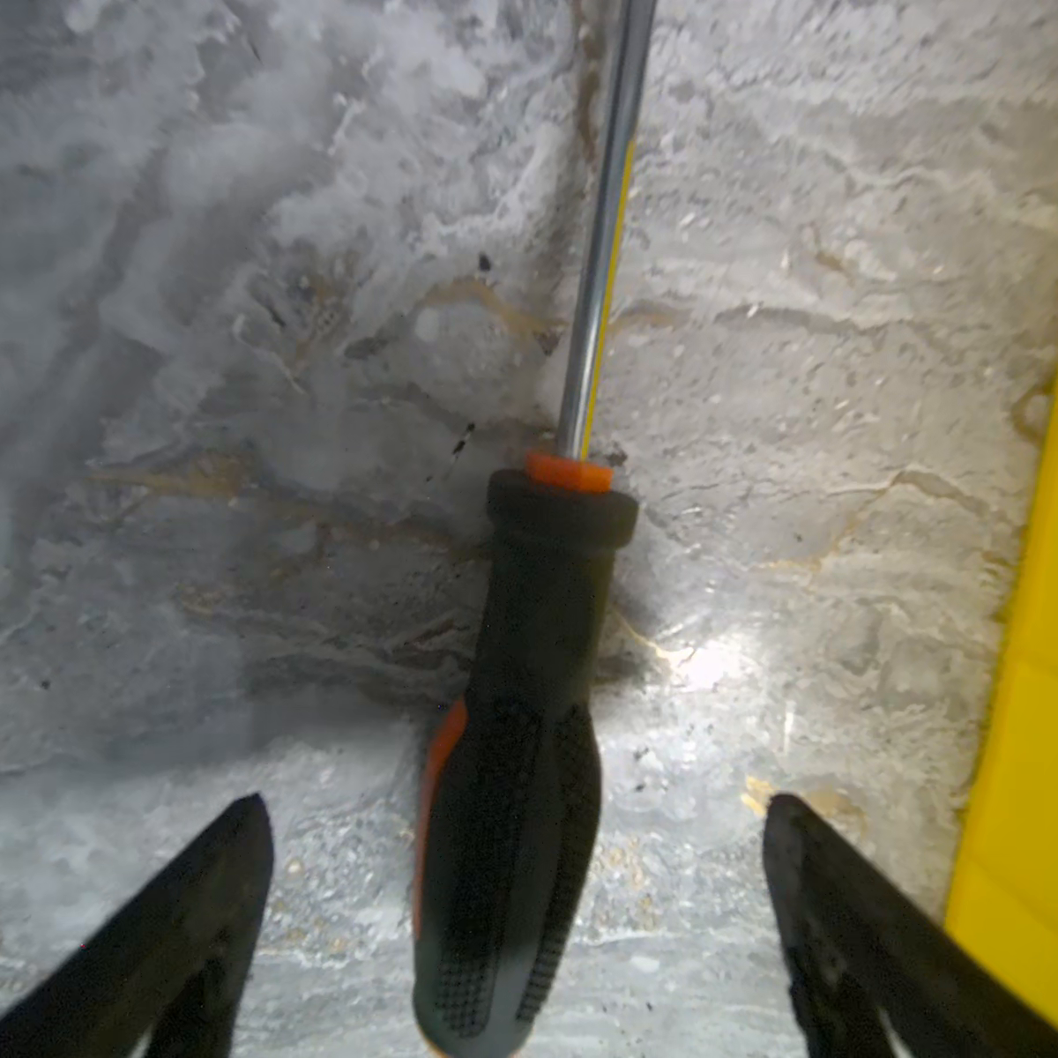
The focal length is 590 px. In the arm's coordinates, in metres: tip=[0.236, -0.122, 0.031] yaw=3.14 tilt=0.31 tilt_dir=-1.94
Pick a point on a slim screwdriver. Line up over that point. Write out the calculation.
Slim screwdriver: at (510, 809)
Spot straight below the gripper: (521, 848)
Offset right in the picture: about -0.002 m
Offset up in the picture: about 0.007 m
Picture right, in the arm's axes = (cos(yaw), sin(yaw)) = (cos(3.14), sin(3.14)) = (-1.000, 0.002)
Picture up, in the arm's axes = (-sin(yaw), cos(yaw)) = (-0.002, -1.000)
Move = offset right * picture right + offset up * picture up = -0.002 * (-1.000, 0.002) + 0.007 * (-0.002, -1.000) = (0.002, -0.007) m
Goal = tip + move = (0.236, -0.122) + (0.002, -0.007) = (0.238, -0.129) m
Distance to move = sqrt(0.002^2 + (-0.007)^2) = 0.007 m
Already lined up (within 0.02 m)? 0.007 < 0.02, so yes
